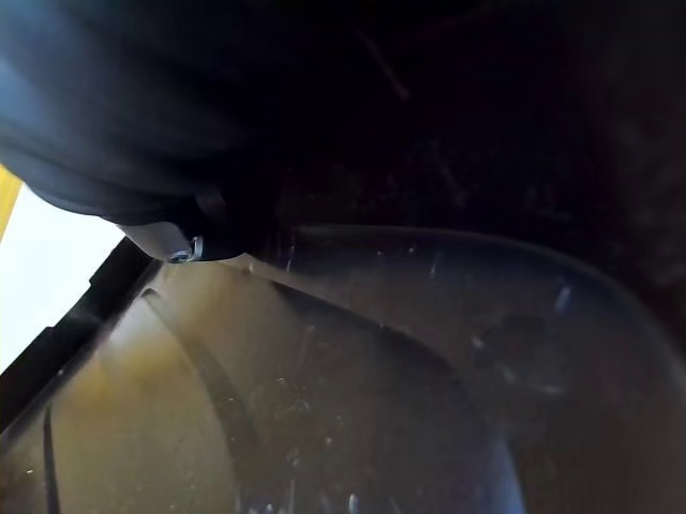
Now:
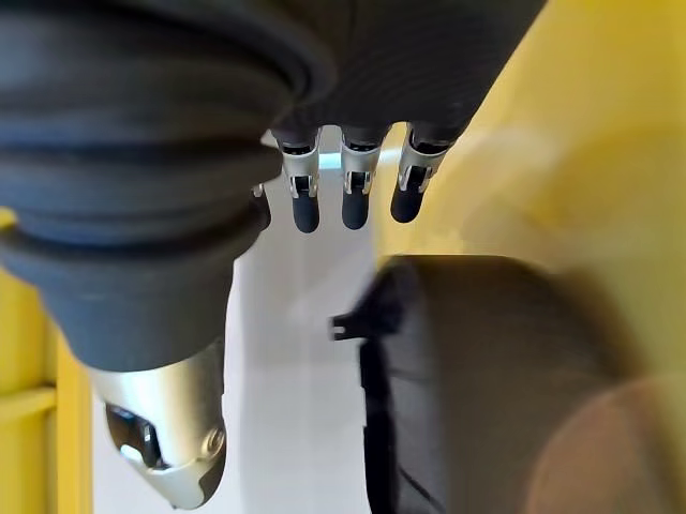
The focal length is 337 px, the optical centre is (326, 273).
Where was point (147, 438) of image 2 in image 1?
moved
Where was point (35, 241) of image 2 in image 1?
on the gripper
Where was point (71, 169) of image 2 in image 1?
moved
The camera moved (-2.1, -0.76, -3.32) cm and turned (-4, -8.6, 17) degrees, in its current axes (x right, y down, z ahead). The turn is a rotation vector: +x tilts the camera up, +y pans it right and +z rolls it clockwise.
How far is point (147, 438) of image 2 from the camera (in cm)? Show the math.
In image 1: it moved, so can't triangulate
Depth by eye ~ 7.8 cm
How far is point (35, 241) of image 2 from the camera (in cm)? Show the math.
In image 1: it moves with the camera, so can't triangulate
Depth by eye ~ 5.3 cm
